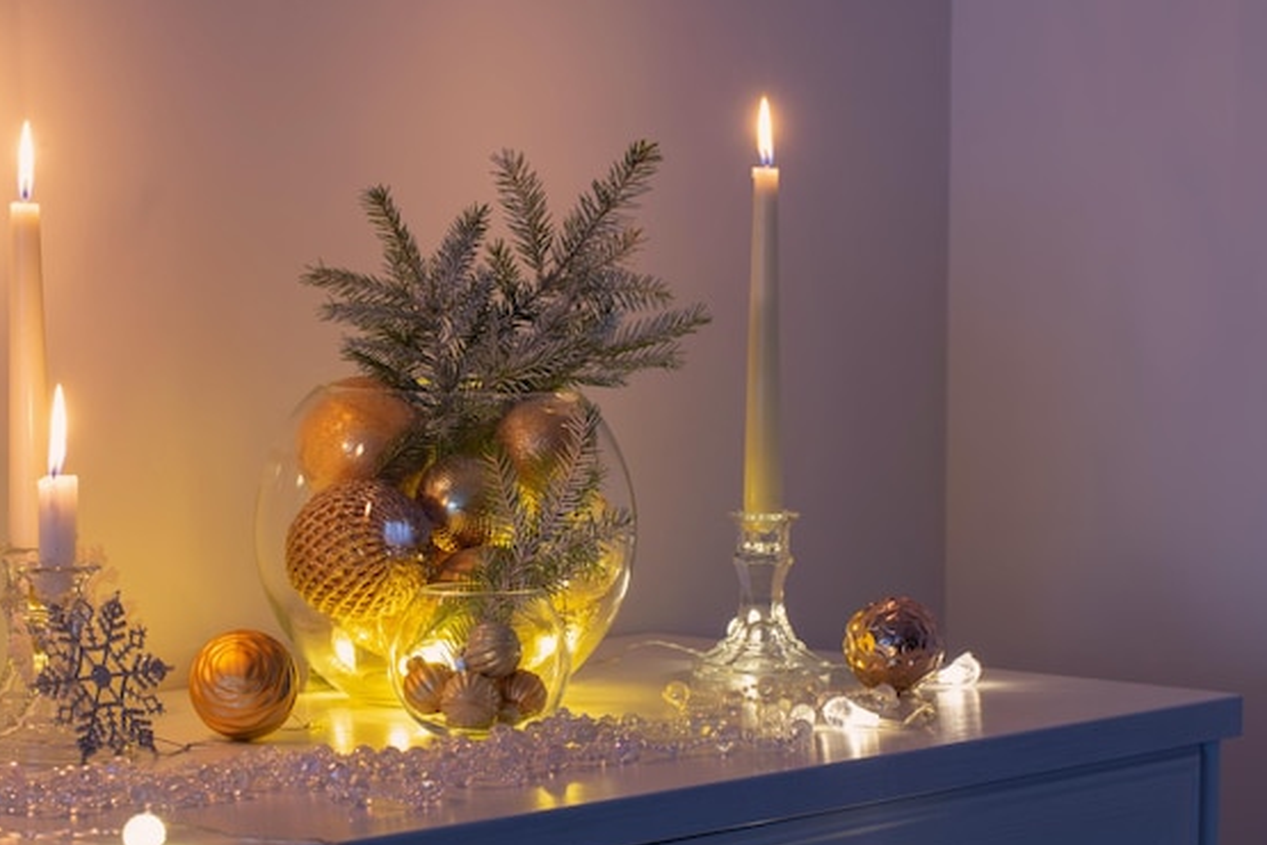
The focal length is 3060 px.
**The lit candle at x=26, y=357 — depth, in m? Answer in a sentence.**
Along the camera's viewing axis, the lit candle at x=26, y=357 is 1.72 m out.

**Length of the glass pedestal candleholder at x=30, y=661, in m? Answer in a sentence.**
In real life, the glass pedestal candleholder at x=30, y=661 is about 0.11 m long.

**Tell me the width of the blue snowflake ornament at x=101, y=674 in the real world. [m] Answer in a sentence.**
Side to side, the width of the blue snowflake ornament at x=101, y=674 is about 0.09 m.

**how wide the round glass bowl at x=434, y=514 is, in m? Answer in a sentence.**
To fit around the round glass bowl at x=434, y=514, the fingers should spread 0.22 m.

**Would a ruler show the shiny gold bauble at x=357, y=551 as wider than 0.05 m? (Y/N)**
Y

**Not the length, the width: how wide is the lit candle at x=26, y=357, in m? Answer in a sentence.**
The lit candle at x=26, y=357 has a width of 0.02 m.

